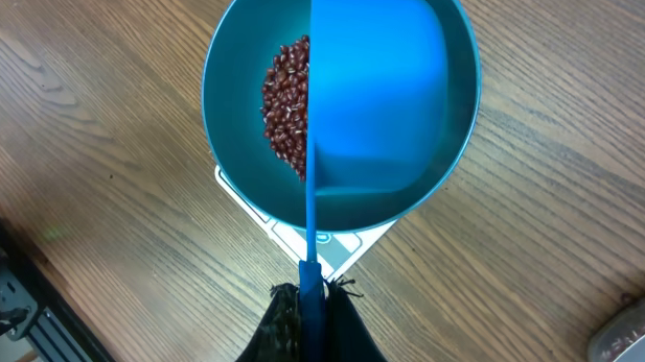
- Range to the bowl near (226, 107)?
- about 23.8 cm
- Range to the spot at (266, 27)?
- about 23.7 cm
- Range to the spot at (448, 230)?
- about 28.1 cm
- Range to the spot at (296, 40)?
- about 25.4 cm
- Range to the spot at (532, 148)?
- about 25.8 cm
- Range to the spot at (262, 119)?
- about 26.5 cm
